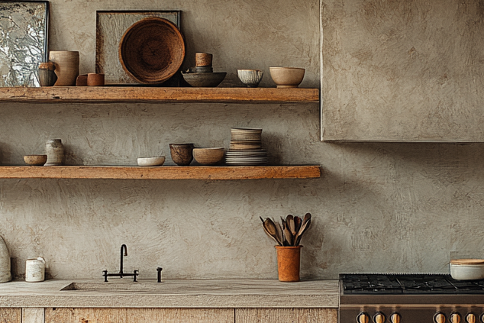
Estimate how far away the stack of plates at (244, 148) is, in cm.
415.6
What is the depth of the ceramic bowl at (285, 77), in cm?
410.9
